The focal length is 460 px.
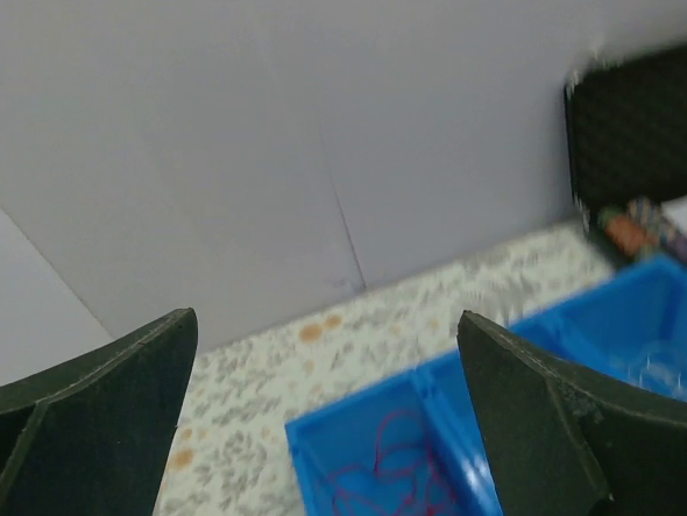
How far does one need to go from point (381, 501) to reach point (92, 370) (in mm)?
479

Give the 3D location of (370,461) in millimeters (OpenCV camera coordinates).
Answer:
(32, 237, 525)

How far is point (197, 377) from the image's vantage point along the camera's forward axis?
28.33 inches

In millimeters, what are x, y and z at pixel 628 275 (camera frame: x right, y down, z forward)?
(314, 19, 507)

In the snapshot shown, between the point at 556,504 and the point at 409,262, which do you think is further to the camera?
the point at 409,262

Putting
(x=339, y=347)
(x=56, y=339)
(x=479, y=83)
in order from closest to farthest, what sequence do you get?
(x=56, y=339)
(x=479, y=83)
(x=339, y=347)

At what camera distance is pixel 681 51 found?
632mm

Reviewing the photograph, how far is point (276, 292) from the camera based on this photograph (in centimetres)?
73.7

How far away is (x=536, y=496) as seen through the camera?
0.092 metres

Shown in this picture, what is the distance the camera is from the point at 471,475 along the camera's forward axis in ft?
1.259

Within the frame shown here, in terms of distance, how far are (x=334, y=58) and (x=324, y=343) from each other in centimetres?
40.3

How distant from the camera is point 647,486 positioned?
6.1 cm

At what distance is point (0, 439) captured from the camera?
0.059 meters

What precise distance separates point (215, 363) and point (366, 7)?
559mm

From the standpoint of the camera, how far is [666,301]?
51.2cm

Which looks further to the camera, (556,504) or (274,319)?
(274,319)

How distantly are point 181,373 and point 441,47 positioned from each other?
58.2cm

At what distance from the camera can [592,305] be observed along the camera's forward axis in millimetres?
504

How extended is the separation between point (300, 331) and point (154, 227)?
0.907ft

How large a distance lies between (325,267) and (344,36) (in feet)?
1.100

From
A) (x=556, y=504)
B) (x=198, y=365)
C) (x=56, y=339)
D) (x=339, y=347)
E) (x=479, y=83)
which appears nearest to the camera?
(x=556, y=504)

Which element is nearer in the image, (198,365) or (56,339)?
(56,339)

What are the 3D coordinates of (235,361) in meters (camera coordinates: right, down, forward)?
(-0.173, 0.166, 0.725)
